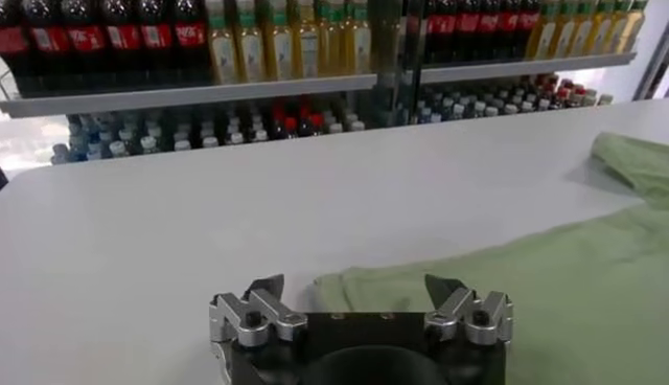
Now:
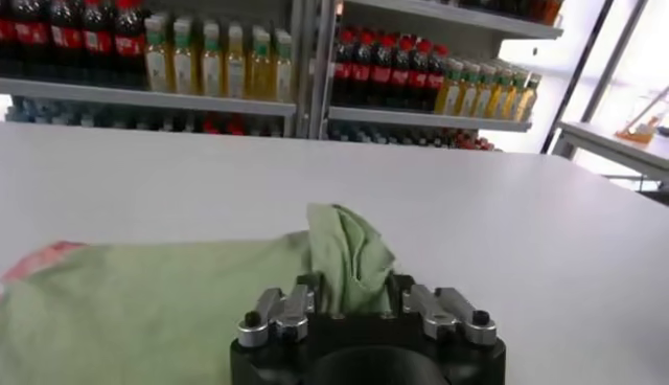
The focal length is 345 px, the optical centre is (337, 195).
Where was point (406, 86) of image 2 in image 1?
[495, 32]
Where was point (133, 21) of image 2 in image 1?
[193, 4]
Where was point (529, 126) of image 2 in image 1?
[633, 56]
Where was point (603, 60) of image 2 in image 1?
out of view
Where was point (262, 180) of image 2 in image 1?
[483, 186]
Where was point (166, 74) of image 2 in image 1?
[234, 62]
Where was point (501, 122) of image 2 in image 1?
[600, 58]
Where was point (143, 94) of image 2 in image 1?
[214, 89]
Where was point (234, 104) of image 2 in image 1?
[307, 84]
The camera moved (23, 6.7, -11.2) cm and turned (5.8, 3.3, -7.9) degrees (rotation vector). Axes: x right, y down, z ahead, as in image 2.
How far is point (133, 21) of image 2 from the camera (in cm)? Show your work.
Match in image 1: (193, 4)
Lens distortion: small
Corrected for the turn = (193, 4) rotated by (-5.8, -3.3, 7.9) degrees = (202, 25)
Disparity in x = 202 - 133 = 69 px
Pixels from centre = 202 - 337 = -135 px
Depth = (focal length · move right - pixels from centre · move ahead) / disparity = (345 · 23 - (-135) · (-11.2)) / 69 = (7935 - 1512) / 69 = 6423 / 69 = 93.1 cm
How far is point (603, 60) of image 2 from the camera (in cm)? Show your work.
Match in image 1: out of view, so can't triangulate
Depth ≈ 221.6 cm
